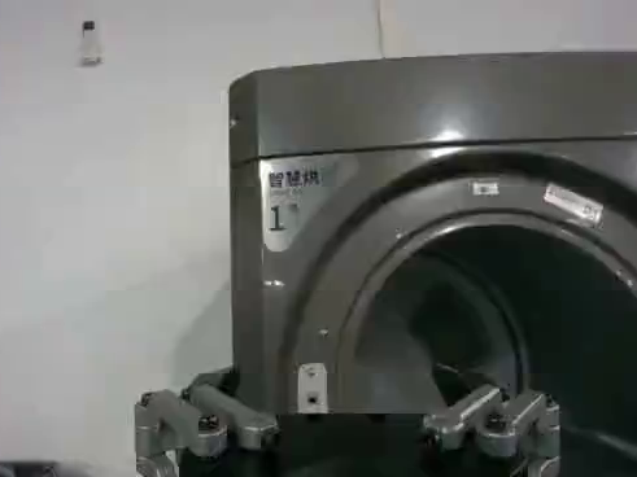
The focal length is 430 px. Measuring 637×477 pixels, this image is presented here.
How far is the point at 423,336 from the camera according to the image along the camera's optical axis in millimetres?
231

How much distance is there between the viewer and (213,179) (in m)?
0.34

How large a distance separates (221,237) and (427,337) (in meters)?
0.18

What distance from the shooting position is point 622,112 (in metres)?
0.20

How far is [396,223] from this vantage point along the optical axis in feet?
0.63

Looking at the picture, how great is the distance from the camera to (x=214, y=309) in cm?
32.1

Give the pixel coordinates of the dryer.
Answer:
[468,232]

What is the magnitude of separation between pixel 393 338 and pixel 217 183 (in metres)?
0.19

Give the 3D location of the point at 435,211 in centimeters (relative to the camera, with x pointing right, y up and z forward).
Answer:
(5.3, 1.2, 19.4)

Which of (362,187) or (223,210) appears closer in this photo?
(362,187)

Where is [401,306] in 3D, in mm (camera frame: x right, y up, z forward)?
(44, -36, 228)

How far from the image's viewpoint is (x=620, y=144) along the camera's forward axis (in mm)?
194

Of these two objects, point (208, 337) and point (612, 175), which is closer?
point (612, 175)

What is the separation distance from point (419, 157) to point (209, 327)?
8.08 inches

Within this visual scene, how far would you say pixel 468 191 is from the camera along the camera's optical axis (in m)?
0.20

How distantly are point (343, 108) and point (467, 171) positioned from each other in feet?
0.21

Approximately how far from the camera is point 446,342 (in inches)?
8.98
